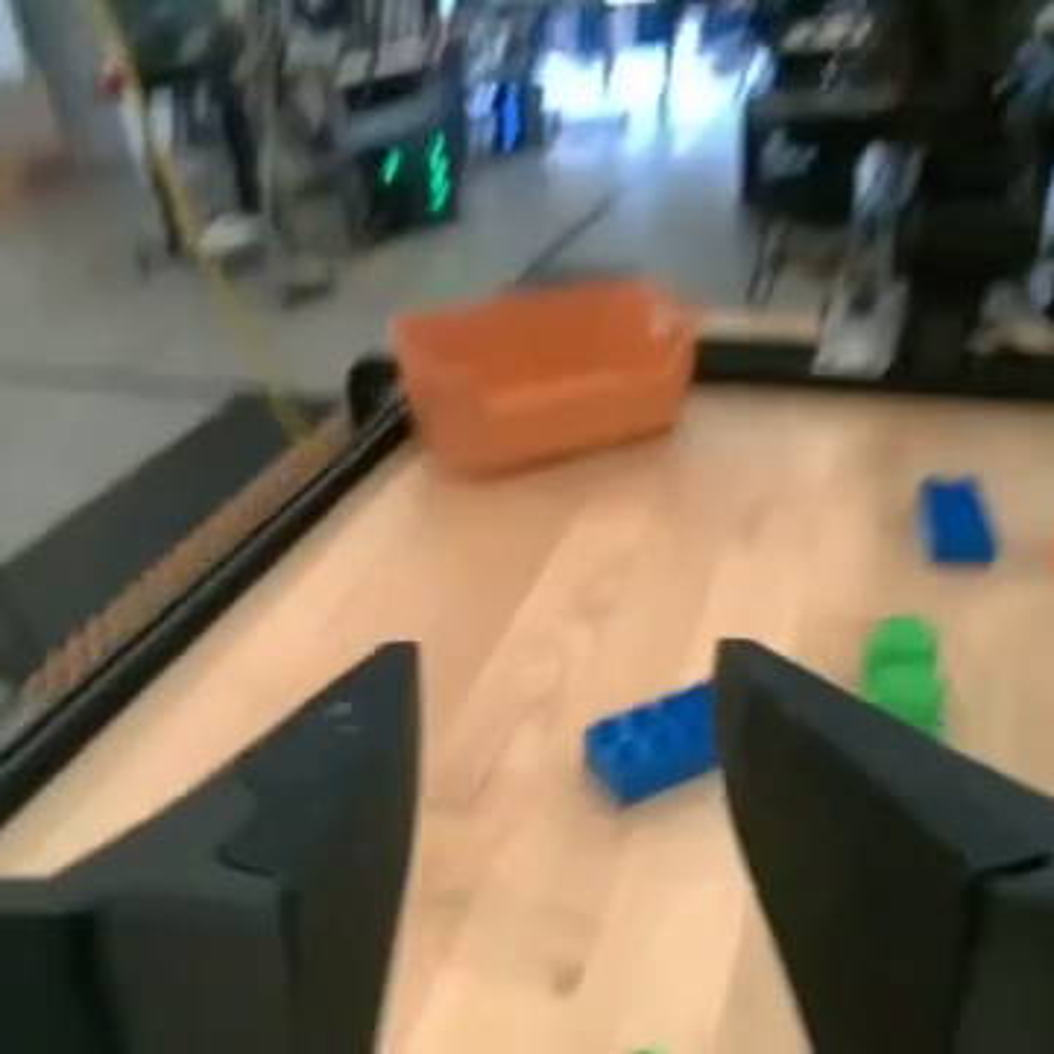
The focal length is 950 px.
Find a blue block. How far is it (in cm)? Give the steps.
Location: (654, 742)
Edges: (641, 703), (673, 785)
Apparent size = √((673 − 641)² + (785 − 703)²) = 88 px
True size ≈ 3.5 cm
Distance = focal length × true size / apparent size = 950 × 3.5 / 88 = 37.8 cm
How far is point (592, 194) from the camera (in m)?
4.44
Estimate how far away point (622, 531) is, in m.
0.57
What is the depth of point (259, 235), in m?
4.04
